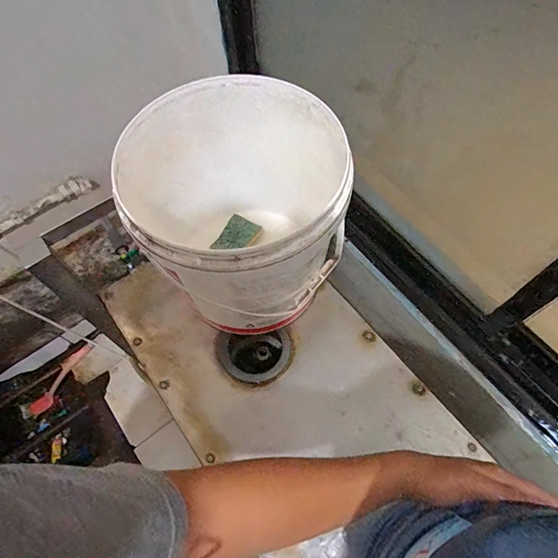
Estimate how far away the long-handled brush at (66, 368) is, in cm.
146.1
